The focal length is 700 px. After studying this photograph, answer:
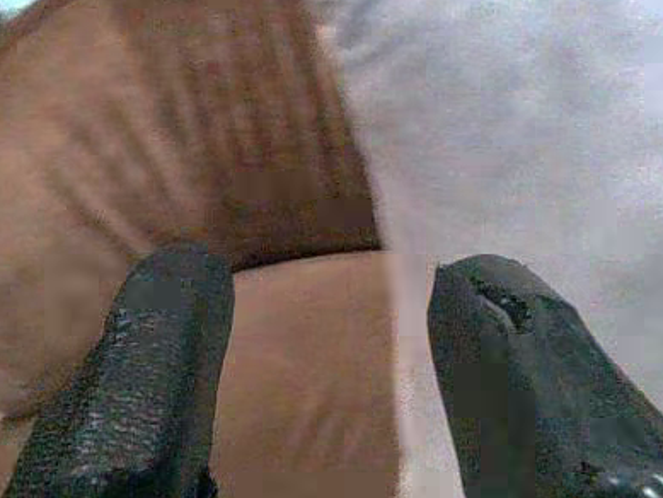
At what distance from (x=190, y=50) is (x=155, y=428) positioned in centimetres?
69.3

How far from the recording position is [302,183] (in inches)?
29.37

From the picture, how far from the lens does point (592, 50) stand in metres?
0.368

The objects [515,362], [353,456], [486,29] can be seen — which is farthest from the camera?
[353,456]

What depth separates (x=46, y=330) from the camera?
2.070ft

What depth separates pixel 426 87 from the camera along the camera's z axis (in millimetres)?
387

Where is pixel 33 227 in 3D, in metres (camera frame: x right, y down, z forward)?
(-0.282, -0.020, 0.633)

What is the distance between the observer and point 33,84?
664 millimetres

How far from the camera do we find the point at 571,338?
7.8 cm

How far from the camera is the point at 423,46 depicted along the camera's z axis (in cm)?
37.7

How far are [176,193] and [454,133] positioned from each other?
403mm

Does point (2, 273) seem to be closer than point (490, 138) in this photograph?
No

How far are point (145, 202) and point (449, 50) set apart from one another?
0.418 metres

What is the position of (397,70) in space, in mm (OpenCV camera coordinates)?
(36, -99, 389)

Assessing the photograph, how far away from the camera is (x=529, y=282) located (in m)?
0.089

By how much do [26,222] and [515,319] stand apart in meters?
0.630

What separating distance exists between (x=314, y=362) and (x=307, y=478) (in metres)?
0.119

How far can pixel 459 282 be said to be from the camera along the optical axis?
0.307 ft

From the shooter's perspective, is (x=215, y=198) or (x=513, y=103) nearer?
(x=513, y=103)

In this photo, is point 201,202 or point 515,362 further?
point 201,202

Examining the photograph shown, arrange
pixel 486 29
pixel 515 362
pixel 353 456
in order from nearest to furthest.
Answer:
pixel 515 362 < pixel 486 29 < pixel 353 456

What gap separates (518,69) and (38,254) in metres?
0.466

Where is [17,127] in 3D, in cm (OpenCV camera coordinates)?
(-30.6, -11.9, 64.7)
